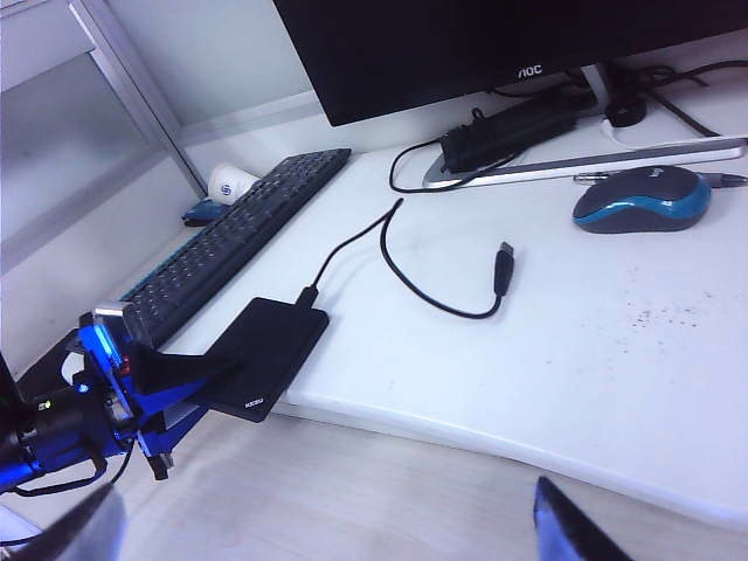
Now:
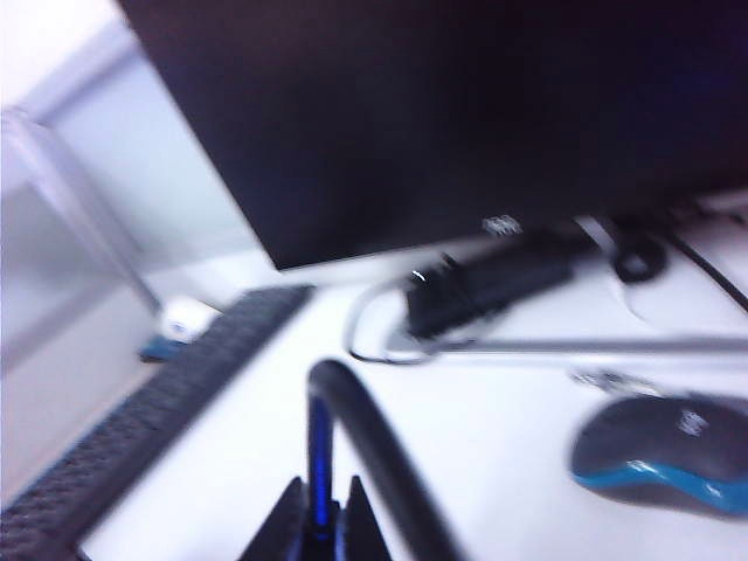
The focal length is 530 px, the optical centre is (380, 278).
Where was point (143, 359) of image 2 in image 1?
[188, 223]
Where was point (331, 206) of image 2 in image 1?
[389, 62]
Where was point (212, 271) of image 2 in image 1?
[256, 141]
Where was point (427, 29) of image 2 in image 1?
out of view
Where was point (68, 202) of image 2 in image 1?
[117, 71]
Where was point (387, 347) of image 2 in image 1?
[429, 180]
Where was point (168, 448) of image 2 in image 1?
[249, 258]
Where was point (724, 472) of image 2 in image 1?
[673, 195]
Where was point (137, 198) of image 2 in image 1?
[186, 71]
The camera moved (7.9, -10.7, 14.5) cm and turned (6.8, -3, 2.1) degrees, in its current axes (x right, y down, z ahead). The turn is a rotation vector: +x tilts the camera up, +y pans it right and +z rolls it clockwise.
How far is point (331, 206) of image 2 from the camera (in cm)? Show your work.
Match in image 1: (389, 62)
Lens distortion: small
Corrected for the turn = (389, 62) rotated by (-6.8, 3, -2.1) degrees = (409, 131)
Shift in x = 409 - 331 = 78 px
Pixels from centre = 409 - 380 = 29 px
Depth = (focal length * move right - pixels from centre * move ahead) / shift = (530 * 7.9 - 29 * 14.5) / 78 = (4187 - 420.5) / 78 = 3766.5 / 78 = 48.3 cm
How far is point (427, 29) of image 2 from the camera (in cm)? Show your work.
Match in image 1: out of view, so can't triangulate
Depth: about 35.7 cm
